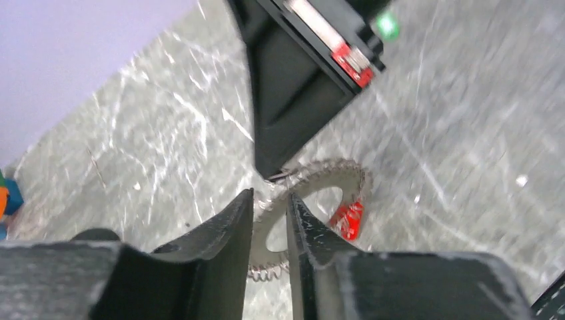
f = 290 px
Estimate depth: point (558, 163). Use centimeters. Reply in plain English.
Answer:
The distance between the camera and point (558, 163) comes out to 30 centimeters.
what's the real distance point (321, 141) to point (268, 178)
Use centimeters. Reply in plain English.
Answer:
The segment joining point (321, 141) and point (268, 178) has a length of 22 centimeters.
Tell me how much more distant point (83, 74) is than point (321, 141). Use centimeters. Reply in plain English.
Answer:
Relative to point (321, 141), point (83, 74) is further back by 16 centimeters.
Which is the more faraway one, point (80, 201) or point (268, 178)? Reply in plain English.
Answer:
Ranking point (80, 201) and point (268, 178) by depth, the farther comes out as point (80, 201).
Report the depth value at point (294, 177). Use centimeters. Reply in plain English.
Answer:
In this image, the depth of point (294, 177) is roughly 20 centimeters.
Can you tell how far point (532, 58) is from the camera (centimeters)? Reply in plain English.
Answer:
Measured from the camera, point (532, 58) is 35 centimeters away.
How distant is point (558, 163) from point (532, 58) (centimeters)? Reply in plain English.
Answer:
The distance separating point (532, 58) and point (558, 163) is roughly 14 centimeters.
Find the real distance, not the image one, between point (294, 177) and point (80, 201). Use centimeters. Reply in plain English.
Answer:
The distance of point (294, 177) from point (80, 201) is about 44 centimeters.
